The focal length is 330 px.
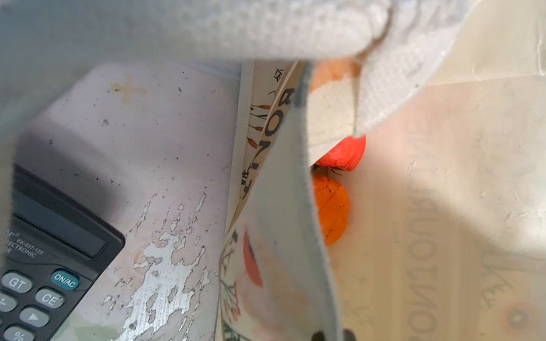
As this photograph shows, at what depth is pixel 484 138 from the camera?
20.7 cm

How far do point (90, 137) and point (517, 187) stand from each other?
327 mm

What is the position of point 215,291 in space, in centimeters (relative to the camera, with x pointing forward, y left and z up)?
(32.8, 4.8, -10.5)

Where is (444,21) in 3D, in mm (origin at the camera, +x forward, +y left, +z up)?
(58, -34, 27)

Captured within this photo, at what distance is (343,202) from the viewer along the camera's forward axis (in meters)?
0.272

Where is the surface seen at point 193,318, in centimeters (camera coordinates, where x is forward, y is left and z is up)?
(32.4, 6.7, -12.5)

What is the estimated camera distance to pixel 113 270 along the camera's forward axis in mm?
303

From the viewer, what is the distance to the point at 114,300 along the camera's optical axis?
0.305 metres

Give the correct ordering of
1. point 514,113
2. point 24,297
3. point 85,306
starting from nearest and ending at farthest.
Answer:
point 514,113
point 24,297
point 85,306

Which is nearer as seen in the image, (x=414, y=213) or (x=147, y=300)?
(x=414, y=213)

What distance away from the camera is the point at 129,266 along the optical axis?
1.006 ft

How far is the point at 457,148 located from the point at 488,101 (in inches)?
1.63

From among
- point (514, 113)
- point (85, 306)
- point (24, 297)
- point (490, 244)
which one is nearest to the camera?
point (514, 113)

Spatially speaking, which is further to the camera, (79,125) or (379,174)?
(79,125)

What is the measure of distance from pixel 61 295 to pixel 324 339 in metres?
0.249

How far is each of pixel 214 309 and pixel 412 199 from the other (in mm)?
205

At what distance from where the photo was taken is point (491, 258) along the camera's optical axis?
0.220 metres

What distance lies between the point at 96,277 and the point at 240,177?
128mm

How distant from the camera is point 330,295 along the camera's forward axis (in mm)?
79

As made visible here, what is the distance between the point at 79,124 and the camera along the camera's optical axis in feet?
0.944

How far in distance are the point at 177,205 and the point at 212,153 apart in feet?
0.169

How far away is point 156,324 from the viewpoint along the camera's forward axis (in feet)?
1.037
